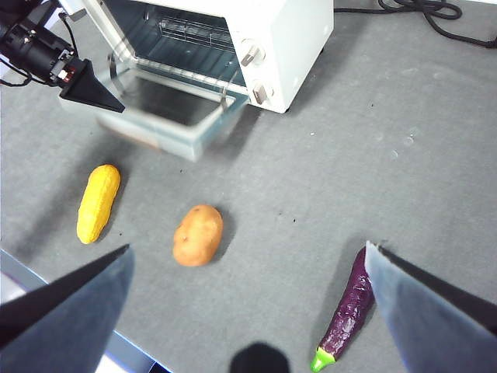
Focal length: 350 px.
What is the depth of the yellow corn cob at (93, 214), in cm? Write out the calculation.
True span ≈ 13.2 cm
Endpoints: (84, 243), (109, 165)
Span in pixels = √((109 − 84)² + (243 − 165)²) = 82 px
Depth = focal length × true span / span in pixels = 350 × 13.2 / 82 = 56.3 cm
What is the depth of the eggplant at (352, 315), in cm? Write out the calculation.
True span ≈ 3.5 cm
Endpoints: (336, 308), (364, 320)
Span in pixels = √((364 − 336)² + (320 − 308)²) = 30 px
Depth = focal length × true span / span in pixels = 350 × 3.5 / 30 = 40.8 cm
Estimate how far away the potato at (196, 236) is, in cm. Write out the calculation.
True span ≈ 8.6 cm
Endpoints: (192, 266), (202, 205)
Span in pixels = √((202 − 192)² + (266 − 205)²) = 62 px
Depth = focal length × true span / span in pixels = 350 × 8.6 / 62 = 48.5 cm
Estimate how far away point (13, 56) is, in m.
0.433
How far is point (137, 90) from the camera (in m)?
0.696
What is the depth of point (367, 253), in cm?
11.1
